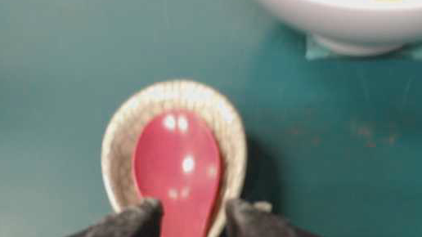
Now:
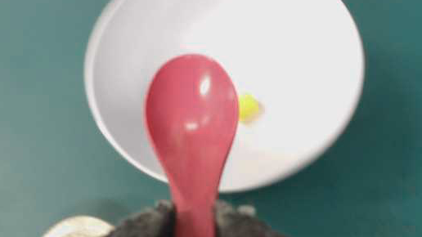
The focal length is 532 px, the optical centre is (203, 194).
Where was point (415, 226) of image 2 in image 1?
out of view
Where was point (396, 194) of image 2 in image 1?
out of view
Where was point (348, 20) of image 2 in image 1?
out of view
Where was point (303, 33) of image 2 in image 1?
out of view
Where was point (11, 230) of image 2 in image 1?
[81, 122]
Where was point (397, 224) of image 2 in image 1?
out of view
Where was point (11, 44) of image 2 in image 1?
out of view
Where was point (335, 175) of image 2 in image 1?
out of view
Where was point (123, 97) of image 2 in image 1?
out of view
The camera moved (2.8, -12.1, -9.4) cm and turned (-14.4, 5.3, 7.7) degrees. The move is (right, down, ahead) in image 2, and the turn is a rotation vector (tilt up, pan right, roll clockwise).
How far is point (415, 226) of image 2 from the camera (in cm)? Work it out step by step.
Match in image 1: out of view, so can't triangulate
Estimated depth ≈ 32.8 cm
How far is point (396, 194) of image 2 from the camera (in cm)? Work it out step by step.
Match in image 1: out of view, so can't triangulate
Estimated depth ≈ 33.4 cm
